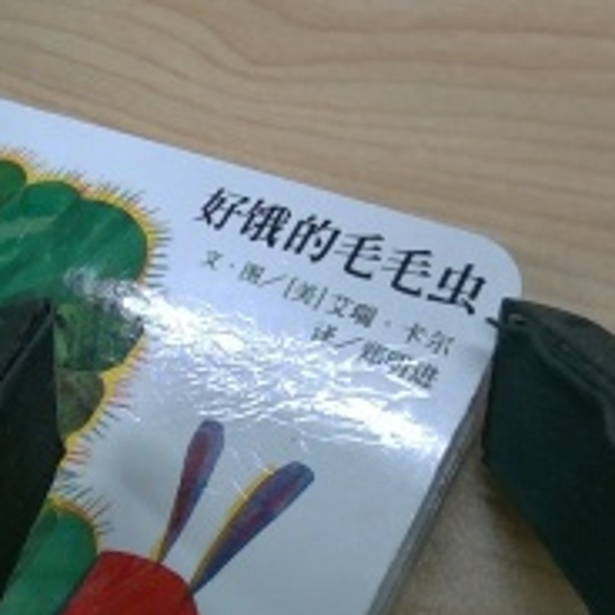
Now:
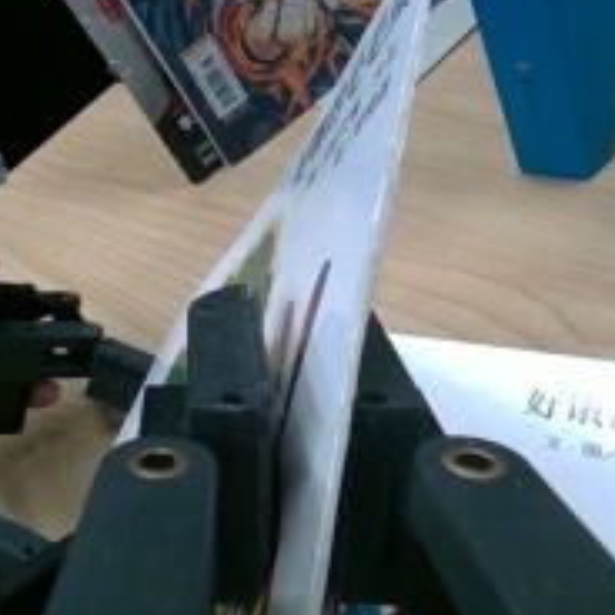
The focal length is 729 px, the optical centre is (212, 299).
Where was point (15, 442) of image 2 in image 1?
out of view
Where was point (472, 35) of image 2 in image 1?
out of view
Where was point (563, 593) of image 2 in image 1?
on the gripper
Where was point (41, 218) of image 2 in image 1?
out of view
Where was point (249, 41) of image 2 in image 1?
out of view
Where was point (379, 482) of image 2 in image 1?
on the gripper
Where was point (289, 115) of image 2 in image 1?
out of view
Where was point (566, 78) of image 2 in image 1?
out of view
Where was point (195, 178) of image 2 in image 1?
out of view
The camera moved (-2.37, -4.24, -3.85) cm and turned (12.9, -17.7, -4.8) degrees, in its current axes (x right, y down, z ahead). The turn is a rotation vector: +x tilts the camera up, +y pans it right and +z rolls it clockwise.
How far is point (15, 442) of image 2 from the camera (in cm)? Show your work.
Match in image 1: out of view, so can't triangulate
Estimated depth ≈ 31.9 cm
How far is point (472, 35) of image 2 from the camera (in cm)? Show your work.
Match in image 1: out of view, so can't triangulate
Estimated depth ≈ 36.6 cm
